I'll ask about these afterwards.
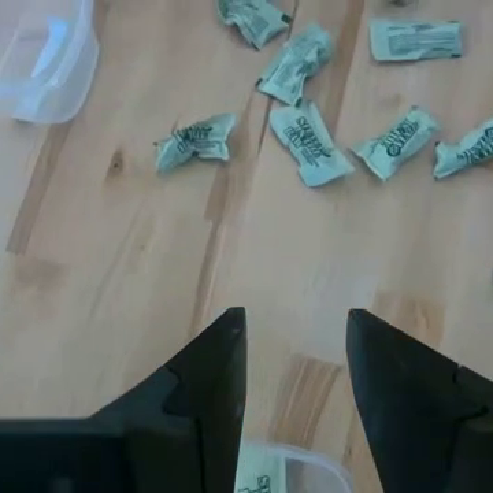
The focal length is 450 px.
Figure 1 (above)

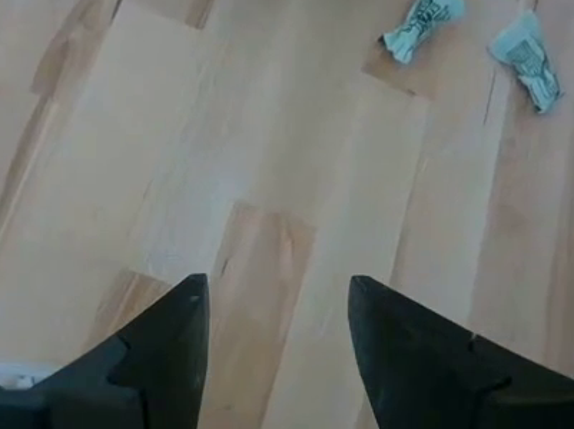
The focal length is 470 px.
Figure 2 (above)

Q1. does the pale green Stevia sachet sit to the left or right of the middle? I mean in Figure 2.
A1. right

